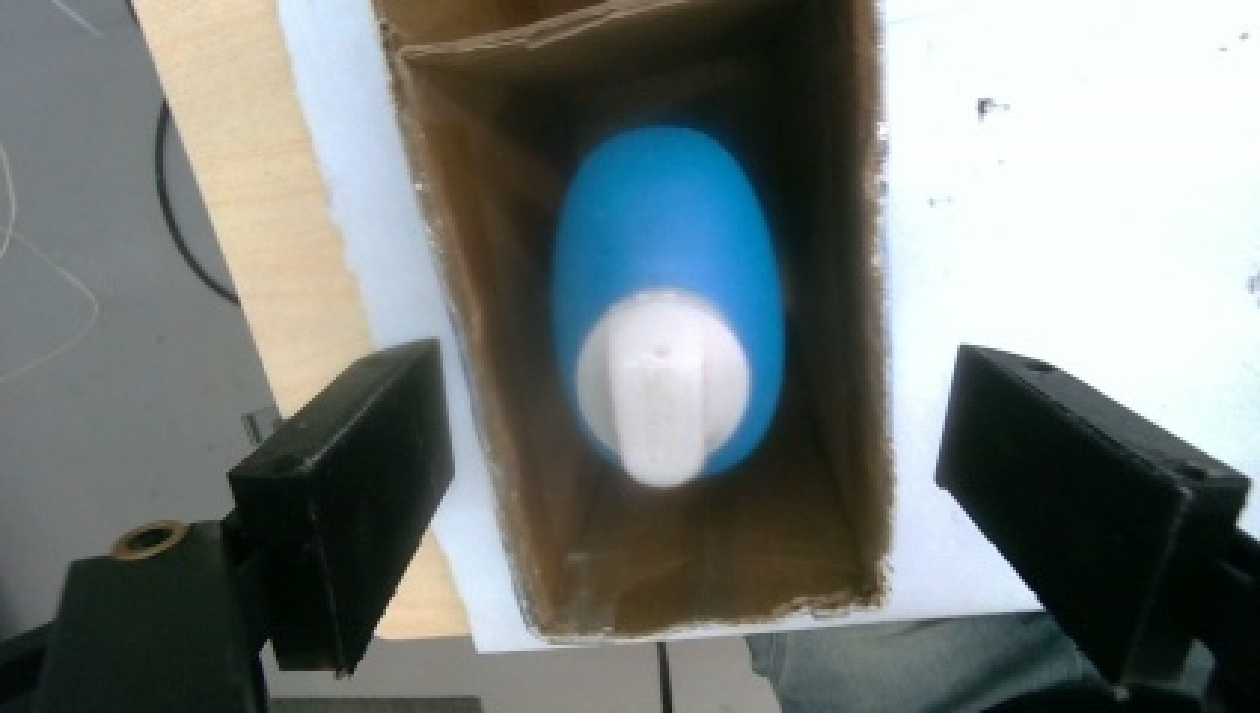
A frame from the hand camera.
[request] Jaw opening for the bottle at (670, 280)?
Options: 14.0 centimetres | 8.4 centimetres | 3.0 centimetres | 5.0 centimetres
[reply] 5.0 centimetres
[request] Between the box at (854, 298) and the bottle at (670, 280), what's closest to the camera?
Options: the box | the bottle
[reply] the bottle
